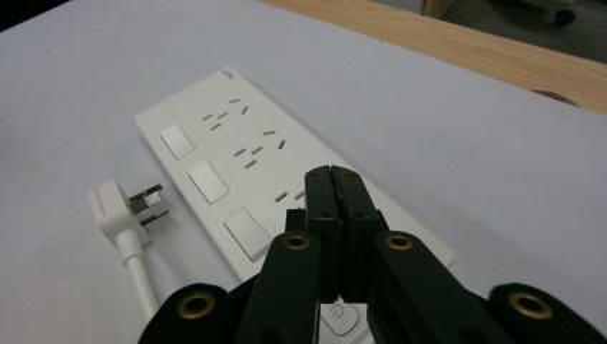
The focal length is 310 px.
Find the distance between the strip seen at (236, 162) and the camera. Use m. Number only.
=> 0.191
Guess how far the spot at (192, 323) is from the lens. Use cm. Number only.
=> 5.2
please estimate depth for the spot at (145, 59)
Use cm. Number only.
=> 31.6
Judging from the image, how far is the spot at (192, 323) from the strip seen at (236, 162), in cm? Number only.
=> 14.4
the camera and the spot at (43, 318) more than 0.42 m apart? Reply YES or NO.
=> NO.
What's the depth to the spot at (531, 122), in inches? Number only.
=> 8.5
